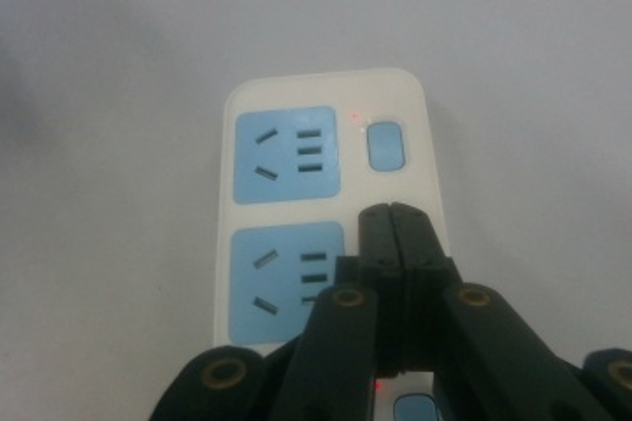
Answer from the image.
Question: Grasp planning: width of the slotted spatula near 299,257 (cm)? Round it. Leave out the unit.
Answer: slotted spatula not found

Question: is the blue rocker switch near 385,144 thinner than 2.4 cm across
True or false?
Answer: true

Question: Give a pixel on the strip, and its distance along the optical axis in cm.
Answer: 250,92, 13 cm

